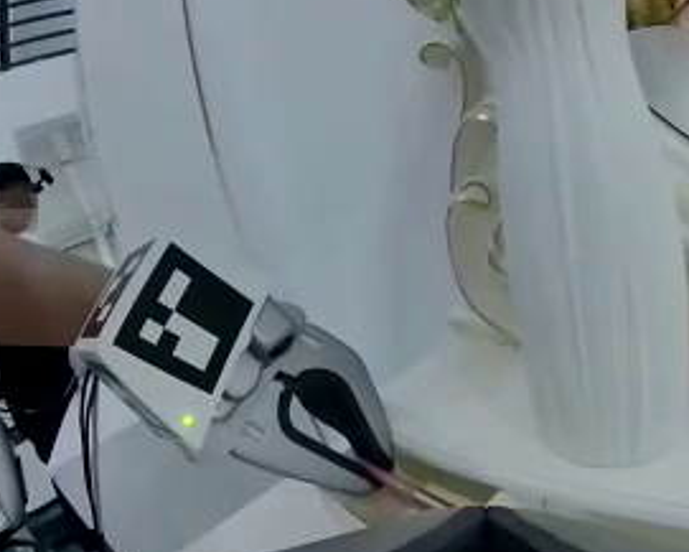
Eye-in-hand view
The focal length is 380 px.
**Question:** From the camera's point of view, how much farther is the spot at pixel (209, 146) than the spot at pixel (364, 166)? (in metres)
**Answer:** about 0.45 m

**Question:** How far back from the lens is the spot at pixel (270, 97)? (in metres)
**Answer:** about 0.65 m

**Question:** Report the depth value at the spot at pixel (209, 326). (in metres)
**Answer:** about 0.19 m

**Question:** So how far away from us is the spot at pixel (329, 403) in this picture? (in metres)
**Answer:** about 0.26 m

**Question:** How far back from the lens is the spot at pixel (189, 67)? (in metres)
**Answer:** about 0.91 m

